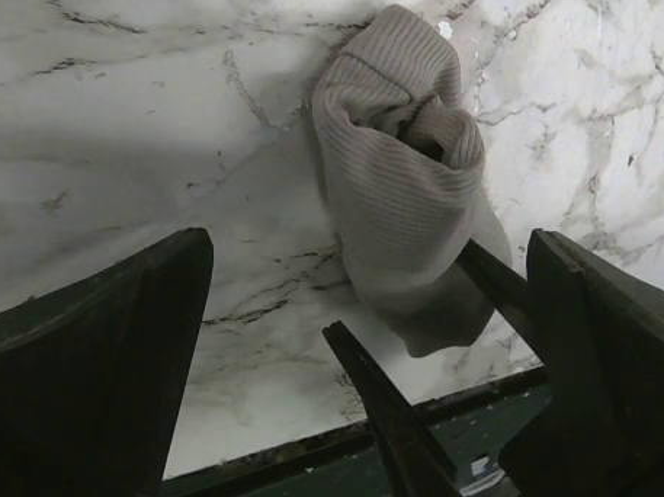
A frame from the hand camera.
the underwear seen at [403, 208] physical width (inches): 1.9
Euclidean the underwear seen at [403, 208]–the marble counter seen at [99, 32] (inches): 3.3
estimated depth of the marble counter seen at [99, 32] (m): 0.132
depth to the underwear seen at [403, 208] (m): 0.151
